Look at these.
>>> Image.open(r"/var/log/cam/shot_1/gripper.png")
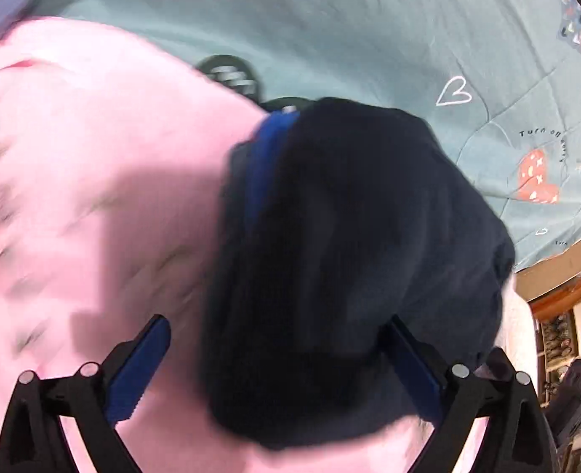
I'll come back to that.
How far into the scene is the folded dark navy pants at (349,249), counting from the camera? roughly 98 millimeters
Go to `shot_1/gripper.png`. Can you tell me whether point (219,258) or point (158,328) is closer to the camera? point (158,328)
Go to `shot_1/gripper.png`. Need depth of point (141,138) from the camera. roughly 146 millimeters
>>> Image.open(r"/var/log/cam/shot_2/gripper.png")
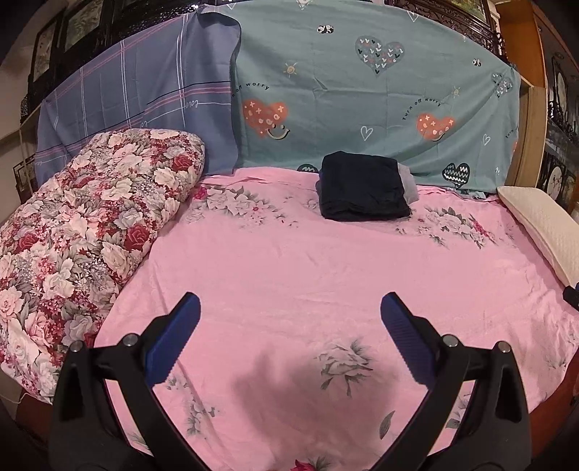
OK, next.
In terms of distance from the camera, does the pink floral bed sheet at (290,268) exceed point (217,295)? yes
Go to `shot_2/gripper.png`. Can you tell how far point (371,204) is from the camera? roughly 492 millimeters
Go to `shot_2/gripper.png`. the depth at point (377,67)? roughly 524 millimeters
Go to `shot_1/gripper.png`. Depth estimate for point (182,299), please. roughly 136 millimeters
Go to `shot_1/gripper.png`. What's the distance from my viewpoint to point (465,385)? roughly 58 millimeters
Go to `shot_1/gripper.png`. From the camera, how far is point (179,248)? roughly 145 millimeters
